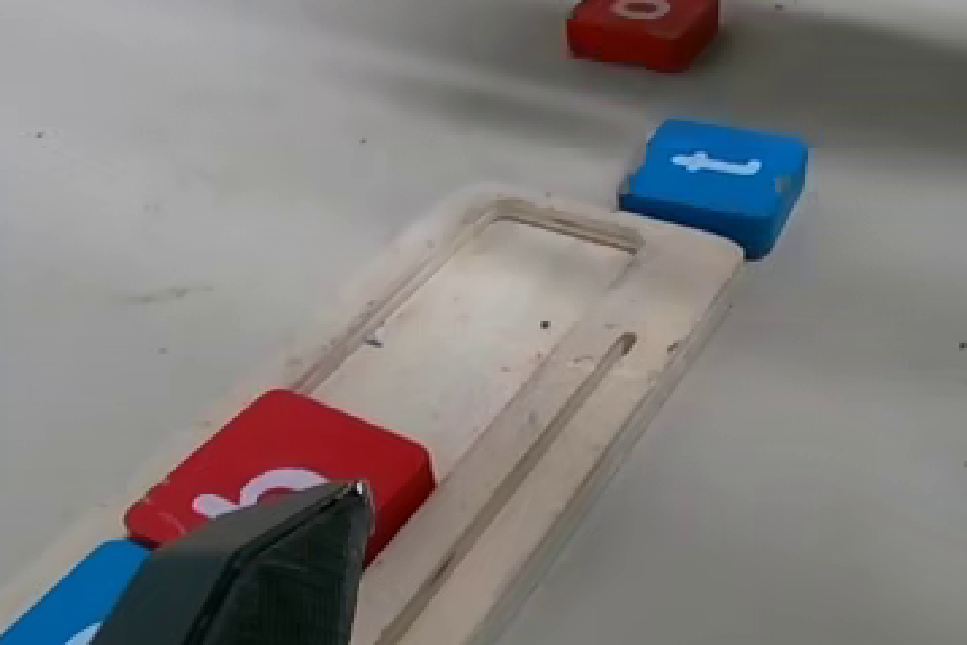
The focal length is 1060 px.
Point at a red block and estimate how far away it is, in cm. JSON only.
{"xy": [287, 443], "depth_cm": 15.2}
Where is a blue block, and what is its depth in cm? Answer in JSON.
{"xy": [714, 179], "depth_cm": 20.5}
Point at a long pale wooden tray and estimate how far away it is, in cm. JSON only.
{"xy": [522, 330], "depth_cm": 18.7}
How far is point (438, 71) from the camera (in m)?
0.263
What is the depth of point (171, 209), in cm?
22.0
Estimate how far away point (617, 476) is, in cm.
16.5
